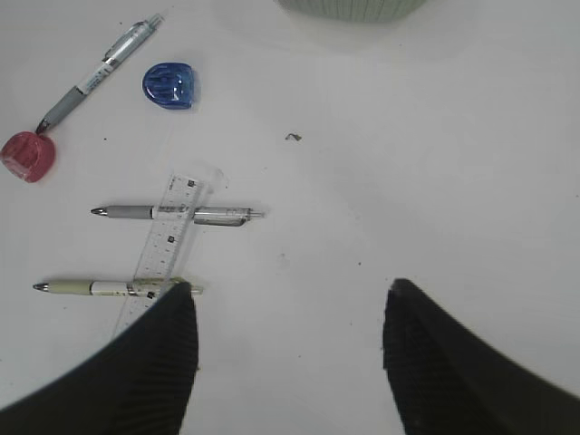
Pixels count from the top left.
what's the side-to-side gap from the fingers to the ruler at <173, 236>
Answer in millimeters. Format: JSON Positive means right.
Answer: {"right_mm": -92}
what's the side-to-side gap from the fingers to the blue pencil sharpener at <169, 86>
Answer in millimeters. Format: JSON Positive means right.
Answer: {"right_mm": -94}
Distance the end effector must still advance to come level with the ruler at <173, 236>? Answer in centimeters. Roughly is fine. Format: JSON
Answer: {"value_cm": 23}
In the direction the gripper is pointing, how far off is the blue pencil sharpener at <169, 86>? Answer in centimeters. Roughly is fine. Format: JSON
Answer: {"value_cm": 28}
